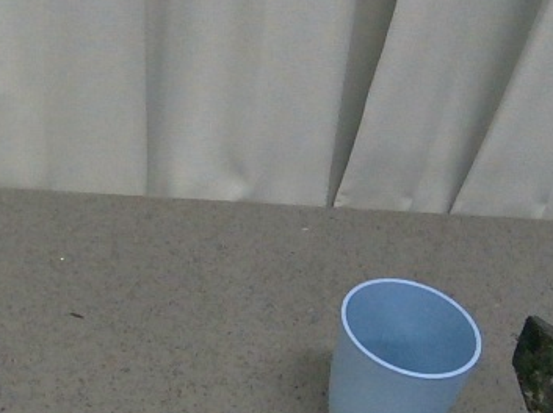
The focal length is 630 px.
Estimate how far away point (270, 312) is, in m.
0.517
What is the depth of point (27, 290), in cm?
52.2
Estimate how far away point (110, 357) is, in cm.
46.3
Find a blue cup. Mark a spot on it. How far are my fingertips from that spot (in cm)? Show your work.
Where the fingertips would meet: pixel (246, 352), depth: about 10.2 cm
Blue cup: pixel (409, 343), depth: about 40.1 cm
Forward = object depth - fingertip depth = 40.1 - 10.2 = 29.9 cm
Right of the fingertips: about 13.1 cm
Down from the fingertips: about 5.7 cm
Total distance = sqrt(forward^2 + right^2 + down^2) = sqrt(29.9^2 + 13.1^2 + 5.7^2) = 33.1 cm
